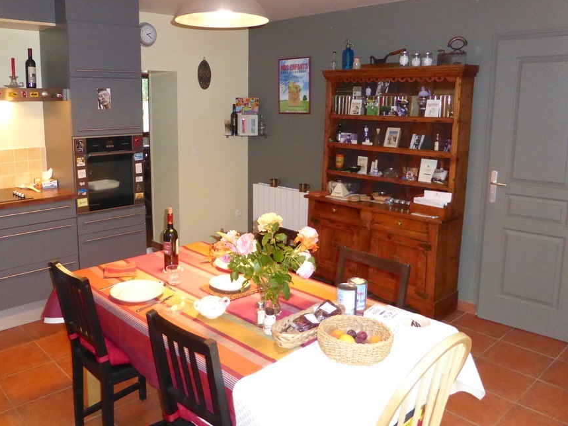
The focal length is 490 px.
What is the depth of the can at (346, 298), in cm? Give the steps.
Opposite edges: (346, 282), (346, 314)
Real span ~ 13.2 cm
Apparent span = 314 - 282 = 32 px
Distance from the camera = focal length * real span / apparent span = 490 * 13.2 / 32 = 202.1 cm
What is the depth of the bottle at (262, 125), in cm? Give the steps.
Opposite edges: (262, 114), (262, 136)
Real span ~ 23.3 cm
Apparent span = 136 - 114 = 22 px
Distance from the camera = focal length * real span / apparent span = 490 * 23.3 / 22 = 519.0 cm
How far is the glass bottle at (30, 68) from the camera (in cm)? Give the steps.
Opposite edges: (29, 48), (31, 88)
Real span ~ 30.3 cm
Apparent span = sqrt((31 - 29)**2 + (88 - 48)**2) = 40 px
Distance from the camera = focal length * real span / apparent span = 490 * 30.3 / 40 = 371.2 cm
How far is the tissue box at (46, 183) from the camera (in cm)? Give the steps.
Opposite edges: (35, 184), (58, 183)
Real span ~ 18.9 cm
Apparent span = sqrt((58 - 35)**2 + (184 - 183)**2) = 23 px
Distance from the camera = focal length * real span / apparent span = 490 * 18.9 / 23 = 402.7 cm
